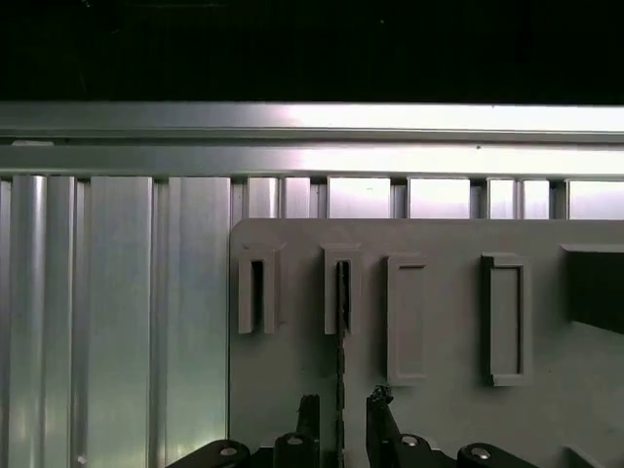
**distance from camera to pixel column 347, row 159 in mm? Leave out the unit.**
189

**What distance is the grey tray at column 439, row 409 from the camera at in mm? Leave out the unit.**
184

**From pixel column 258, row 336, how far is the grey tray at column 439, row 409 in mm? Leave out the unit.**
93

**how far is pixel column 271, row 175 from pixel column 192, row 234 in real life
In mm, please. Leave out the unit.**
48

**Quick one: depth of pixel column 271, row 175 in mm? Leave out the unit.**
191

